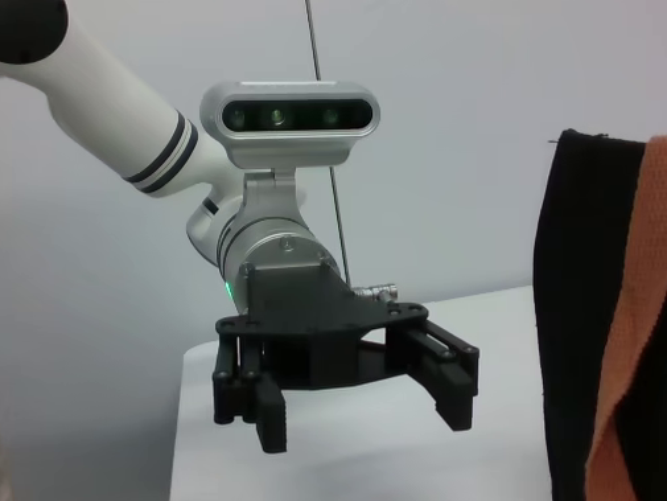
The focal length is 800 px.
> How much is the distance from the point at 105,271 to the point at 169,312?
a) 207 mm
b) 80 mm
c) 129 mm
b
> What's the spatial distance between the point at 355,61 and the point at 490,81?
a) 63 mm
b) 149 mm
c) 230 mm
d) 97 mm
b
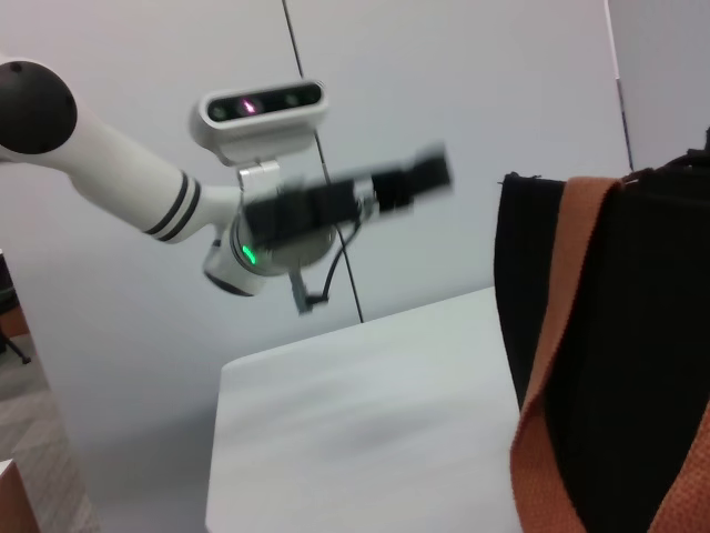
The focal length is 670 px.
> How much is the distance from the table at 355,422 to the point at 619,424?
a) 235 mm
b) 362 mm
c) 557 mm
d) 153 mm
b
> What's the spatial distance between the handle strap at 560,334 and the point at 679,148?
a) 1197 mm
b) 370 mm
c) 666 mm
c
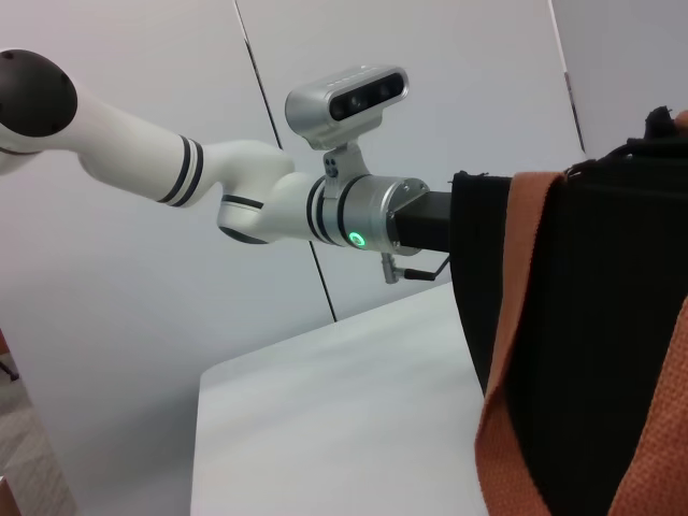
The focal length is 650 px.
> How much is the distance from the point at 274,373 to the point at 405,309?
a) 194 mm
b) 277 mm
a
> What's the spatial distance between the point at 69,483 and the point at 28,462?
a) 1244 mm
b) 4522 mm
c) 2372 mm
c
